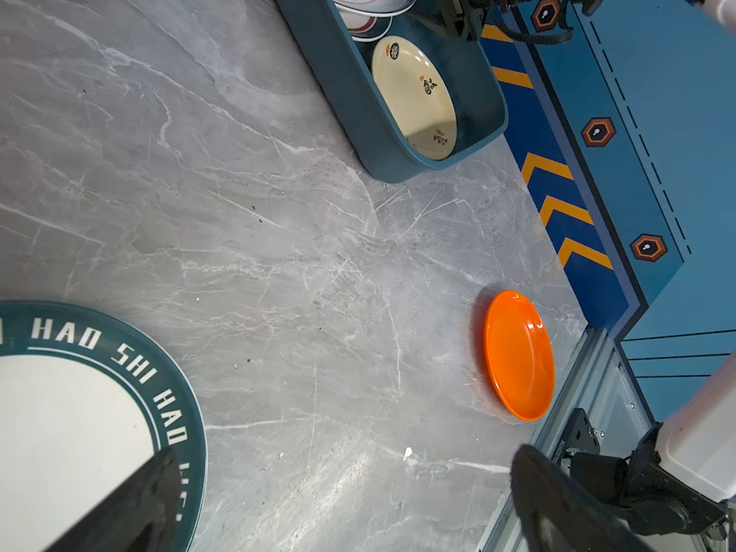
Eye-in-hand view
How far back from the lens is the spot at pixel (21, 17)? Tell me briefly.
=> 207 mm, roughly.
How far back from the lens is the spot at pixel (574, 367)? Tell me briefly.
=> 567 mm, roughly.
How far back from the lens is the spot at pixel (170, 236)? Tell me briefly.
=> 235 mm, roughly.
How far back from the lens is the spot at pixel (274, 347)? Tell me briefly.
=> 264 mm, roughly.
